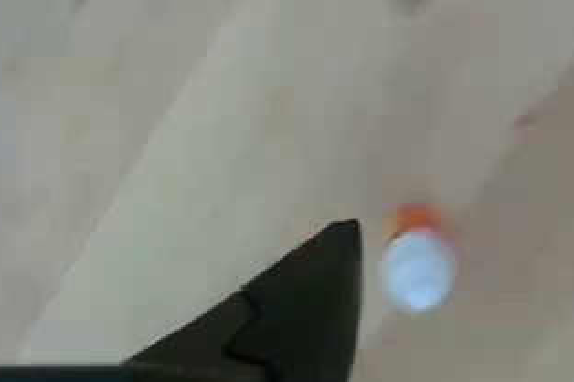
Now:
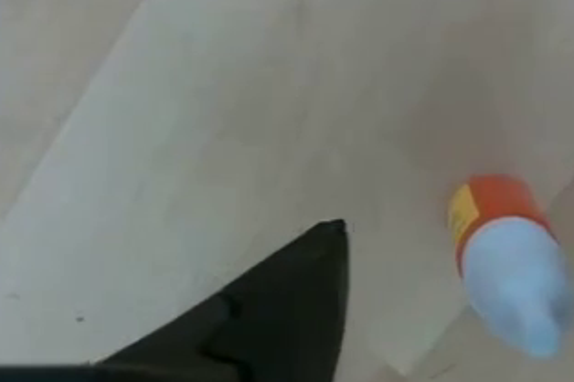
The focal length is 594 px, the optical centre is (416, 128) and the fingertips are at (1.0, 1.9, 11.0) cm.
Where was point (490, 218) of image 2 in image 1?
[402, 232]
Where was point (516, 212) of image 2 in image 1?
[419, 228]
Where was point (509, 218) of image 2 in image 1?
[412, 233]
